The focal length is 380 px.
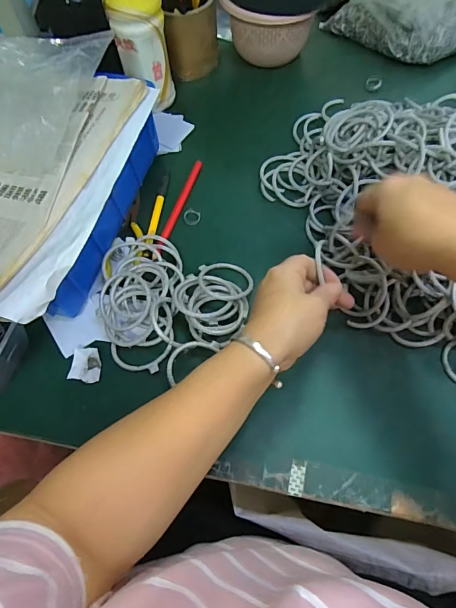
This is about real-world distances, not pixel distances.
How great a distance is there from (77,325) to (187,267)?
0.135 meters

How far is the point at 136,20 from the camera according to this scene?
1.465 feet

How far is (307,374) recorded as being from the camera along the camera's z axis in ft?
1.240

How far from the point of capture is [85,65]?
395mm

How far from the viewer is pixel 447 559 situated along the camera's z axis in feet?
1.269

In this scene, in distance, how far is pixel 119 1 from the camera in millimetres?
435

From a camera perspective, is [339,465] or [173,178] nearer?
[339,465]

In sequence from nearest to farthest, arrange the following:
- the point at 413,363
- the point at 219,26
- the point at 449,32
the point at 413,363 < the point at 449,32 < the point at 219,26

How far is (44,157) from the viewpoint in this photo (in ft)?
1.187

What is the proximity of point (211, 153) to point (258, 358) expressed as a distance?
338mm

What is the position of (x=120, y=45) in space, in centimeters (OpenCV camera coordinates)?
(-13.4, -32.4, 47.0)

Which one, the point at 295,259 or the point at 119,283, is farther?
the point at 119,283

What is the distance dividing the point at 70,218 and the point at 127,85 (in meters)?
0.174

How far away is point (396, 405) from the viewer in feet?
1.172

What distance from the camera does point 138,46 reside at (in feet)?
1.526

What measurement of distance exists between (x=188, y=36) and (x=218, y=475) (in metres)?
0.555

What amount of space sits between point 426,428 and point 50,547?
317mm

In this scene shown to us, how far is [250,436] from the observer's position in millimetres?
354

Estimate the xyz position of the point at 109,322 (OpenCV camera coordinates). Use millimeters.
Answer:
(-124, 19, 390)

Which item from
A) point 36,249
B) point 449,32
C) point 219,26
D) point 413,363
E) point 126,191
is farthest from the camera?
point 219,26

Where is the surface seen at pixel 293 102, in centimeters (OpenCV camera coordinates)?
(9.7, -29.7, 55.6)

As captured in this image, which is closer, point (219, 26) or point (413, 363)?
point (413, 363)

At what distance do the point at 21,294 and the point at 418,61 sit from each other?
0.637 meters
